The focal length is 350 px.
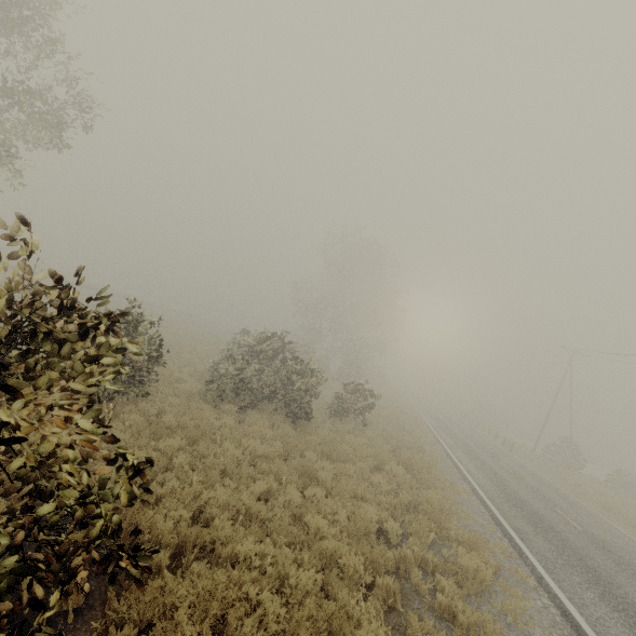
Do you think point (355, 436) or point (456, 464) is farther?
point (456, 464)

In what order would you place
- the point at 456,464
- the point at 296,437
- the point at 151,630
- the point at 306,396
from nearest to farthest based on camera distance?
1. the point at 151,630
2. the point at 296,437
3. the point at 306,396
4. the point at 456,464

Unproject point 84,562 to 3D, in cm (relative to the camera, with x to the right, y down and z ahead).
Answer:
(-224, 234, 317)

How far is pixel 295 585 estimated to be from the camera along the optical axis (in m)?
5.27

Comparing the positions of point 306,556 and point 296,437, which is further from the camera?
point 296,437

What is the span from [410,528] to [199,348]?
68.8ft

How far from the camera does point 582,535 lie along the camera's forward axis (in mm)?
12403

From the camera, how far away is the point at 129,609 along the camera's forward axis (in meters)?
3.71

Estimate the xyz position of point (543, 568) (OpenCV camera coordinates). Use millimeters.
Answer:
(5651, 6305, 8657)

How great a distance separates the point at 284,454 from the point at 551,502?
13.3 meters

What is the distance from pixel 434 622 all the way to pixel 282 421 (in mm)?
8110

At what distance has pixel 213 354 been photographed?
74.1ft

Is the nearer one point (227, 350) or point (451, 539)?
point (451, 539)

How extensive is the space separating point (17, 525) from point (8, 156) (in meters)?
15.8

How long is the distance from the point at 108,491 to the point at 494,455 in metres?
26.6

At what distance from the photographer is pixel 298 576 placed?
16.2ft

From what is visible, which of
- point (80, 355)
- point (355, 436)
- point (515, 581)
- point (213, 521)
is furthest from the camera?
point (355, 436)

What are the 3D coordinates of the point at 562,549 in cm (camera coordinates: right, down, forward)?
(727, 692, 1033)

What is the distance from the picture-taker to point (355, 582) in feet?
19.0

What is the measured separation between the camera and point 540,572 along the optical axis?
8.40 meters

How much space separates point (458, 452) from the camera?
20.5 metres

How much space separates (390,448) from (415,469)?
2354 mm
